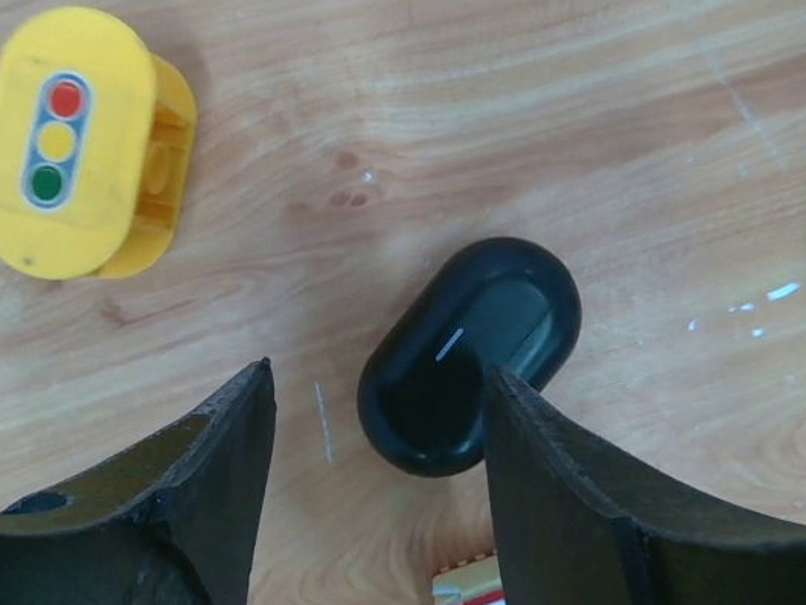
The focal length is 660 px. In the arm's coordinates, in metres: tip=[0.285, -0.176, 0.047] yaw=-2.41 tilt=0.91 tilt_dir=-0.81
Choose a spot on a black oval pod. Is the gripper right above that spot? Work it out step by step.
Black oval pod: at (492, 314)
Spot straight below the gripper: (380, 373)
Error right in the picture ≈ 0.027 m
Error up in the picture ≈ 0.015 m
Picture right, in the arm's axes = (cos(yaw), sin(yaw)) = (cos(-2.41), sin(-2.41)) = (-0.744, -0.668)
Picture up, in the arm's axes = (-sin(yaw), cos(yaw)) = (0.668, -0.744)
Move = error right × picture right + error up × picture up = 0.027 × (-0.744, -0.668) + 0.015 × (0.668, -0.744) = (-0.010, -0.029) m
Target = tip + move = (0.285, -0.176) + (-0.010, -0.029) = (0.275, -0.205) m
Distance to move = √((-0.010)² + (-0.029)²) = 0.031 m
Lined up (within 0.02 m)? 0.031 ≥ 0.02, so no
